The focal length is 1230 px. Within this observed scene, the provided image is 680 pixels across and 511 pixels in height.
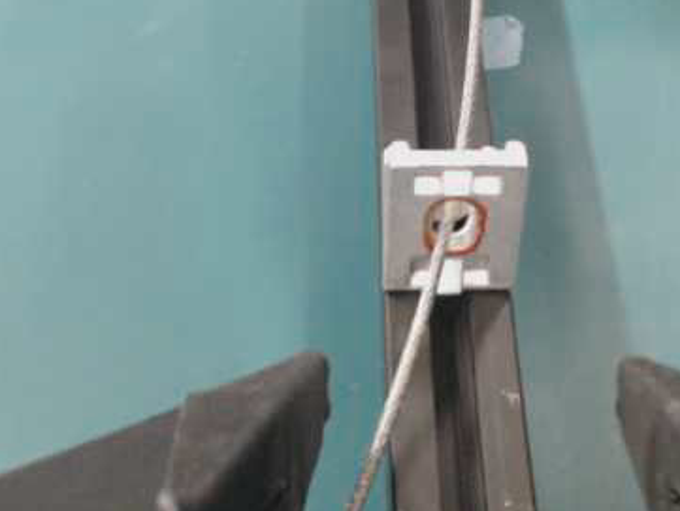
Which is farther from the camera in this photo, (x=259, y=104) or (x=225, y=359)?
(x=259, y=104)

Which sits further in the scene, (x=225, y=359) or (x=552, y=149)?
(x=552, y=149)

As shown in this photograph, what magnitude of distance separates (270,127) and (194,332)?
0.185 ft

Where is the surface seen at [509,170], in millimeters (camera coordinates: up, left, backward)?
(12, -23, -166)

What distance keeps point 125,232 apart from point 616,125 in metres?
0.107

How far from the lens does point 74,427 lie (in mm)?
214

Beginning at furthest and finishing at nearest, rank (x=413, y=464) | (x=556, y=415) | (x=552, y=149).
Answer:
(x=552, y=149), (x=556, y=415), (x=413, y=464)

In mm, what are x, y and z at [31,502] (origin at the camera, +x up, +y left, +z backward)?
(-18, 23, -91)

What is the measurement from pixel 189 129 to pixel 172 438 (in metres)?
0.162

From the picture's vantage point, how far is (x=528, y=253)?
0.791 feet

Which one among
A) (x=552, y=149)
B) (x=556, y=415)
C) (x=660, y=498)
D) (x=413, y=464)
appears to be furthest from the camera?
(x=552, y=149)

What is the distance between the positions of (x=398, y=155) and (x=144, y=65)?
0.411 ft

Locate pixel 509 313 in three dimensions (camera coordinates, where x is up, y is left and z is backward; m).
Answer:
(-0.009, -0.026, -0.184)

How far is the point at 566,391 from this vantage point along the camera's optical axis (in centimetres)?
21.9

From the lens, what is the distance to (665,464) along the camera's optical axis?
128mm

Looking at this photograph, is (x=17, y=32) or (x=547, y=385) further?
(x=17, y=32)

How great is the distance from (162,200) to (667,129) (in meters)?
0.109

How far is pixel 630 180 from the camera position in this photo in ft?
0.836

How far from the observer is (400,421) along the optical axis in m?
0.171

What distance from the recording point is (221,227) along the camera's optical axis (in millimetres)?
245

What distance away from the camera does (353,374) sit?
0.221m

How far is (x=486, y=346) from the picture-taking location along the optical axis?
0.588 ft
